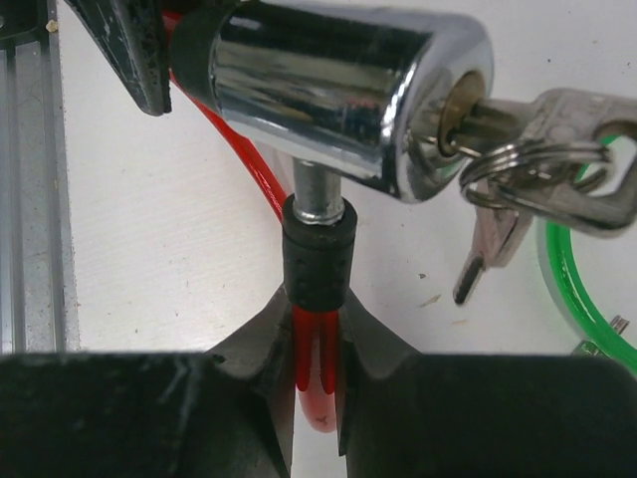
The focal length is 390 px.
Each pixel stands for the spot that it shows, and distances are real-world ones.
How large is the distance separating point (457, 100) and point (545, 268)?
22.5 centimetres

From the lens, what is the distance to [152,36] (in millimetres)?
81

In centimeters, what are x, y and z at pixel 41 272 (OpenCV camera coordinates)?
(-20.0, 2.2, 27.5)

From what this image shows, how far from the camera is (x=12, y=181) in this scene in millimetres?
293

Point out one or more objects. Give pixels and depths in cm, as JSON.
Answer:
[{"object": "pin", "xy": [318, 193], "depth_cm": 7.6}, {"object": "key", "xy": [566, 114], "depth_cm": 5.4}, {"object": "barrel", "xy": [318, 80], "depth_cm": 5.8}]

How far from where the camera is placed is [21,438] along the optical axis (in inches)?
1.20

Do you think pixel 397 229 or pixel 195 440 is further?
pixel 397 229

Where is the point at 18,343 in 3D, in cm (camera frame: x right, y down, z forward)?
(-20.9, 7.0, 26.6)

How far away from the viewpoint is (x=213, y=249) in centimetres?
26.4

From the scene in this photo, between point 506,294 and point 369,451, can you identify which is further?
point 506,294

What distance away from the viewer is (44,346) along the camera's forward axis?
0.863 feet

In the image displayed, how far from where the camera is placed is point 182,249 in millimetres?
266

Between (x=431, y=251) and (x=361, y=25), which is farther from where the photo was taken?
(x=431, y=251)

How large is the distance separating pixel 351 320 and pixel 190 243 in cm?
19.3

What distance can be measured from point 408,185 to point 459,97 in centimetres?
1.4

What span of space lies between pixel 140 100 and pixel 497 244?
0.092 meters

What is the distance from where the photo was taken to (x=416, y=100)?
0.052m

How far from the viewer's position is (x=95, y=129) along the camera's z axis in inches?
11.55
